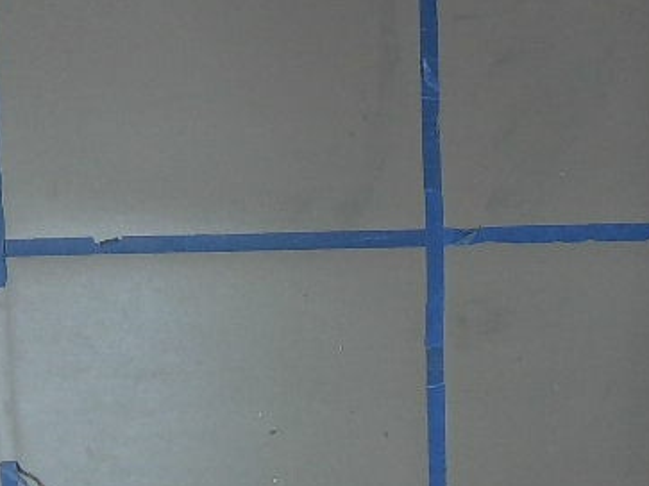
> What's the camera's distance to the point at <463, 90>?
45 centimeters
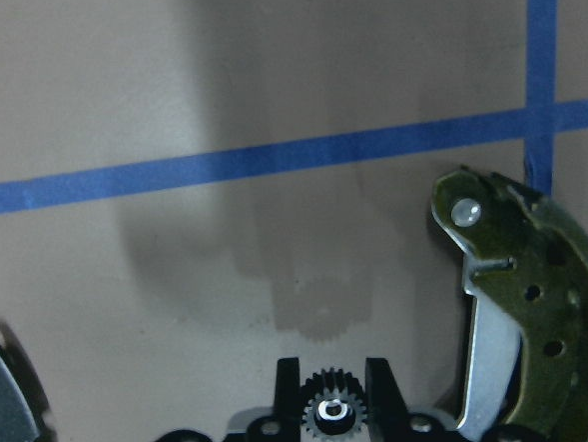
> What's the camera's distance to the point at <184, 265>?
16 centimeters
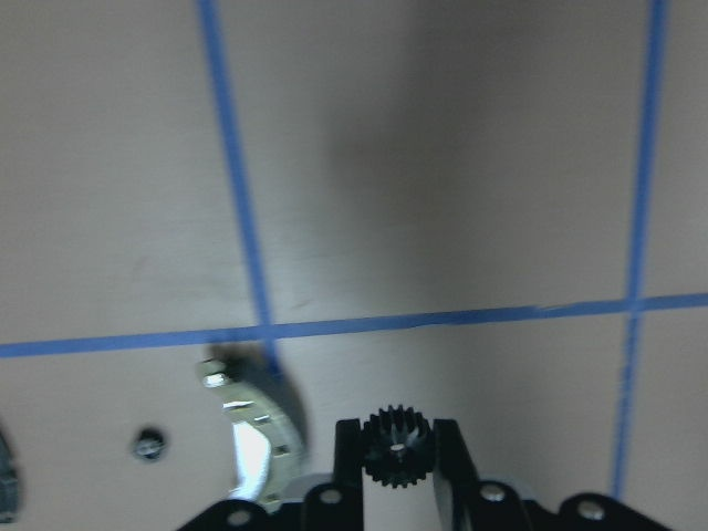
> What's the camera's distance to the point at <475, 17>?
27 centimeters
